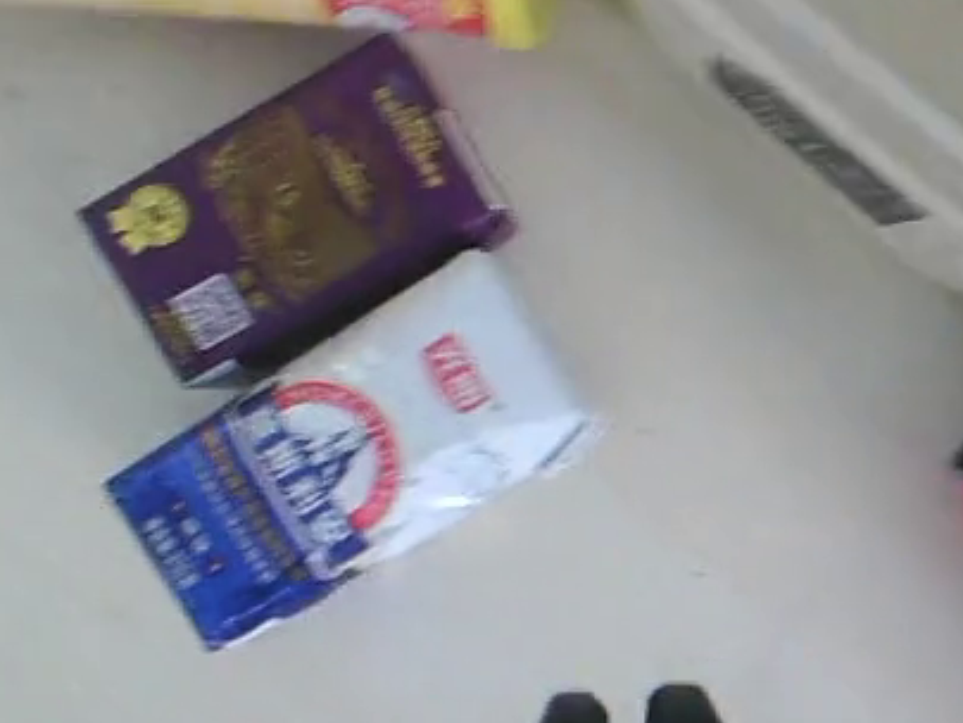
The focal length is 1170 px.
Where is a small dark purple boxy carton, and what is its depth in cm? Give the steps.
Pixel: (265, 236)
Edge pixels: (143, 313), (457, 128)
Span in the image = √((457 − 143)² + (313 − 128)²) = 364 px
Physical span ≈ 8.3 cm
Depth = focal length × physical span ÷ span in the image = 1170 × 8.3 ÷ 364 = 26.7 cm
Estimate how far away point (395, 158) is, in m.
0.27
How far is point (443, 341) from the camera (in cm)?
25.2
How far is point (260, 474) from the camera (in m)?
0.26
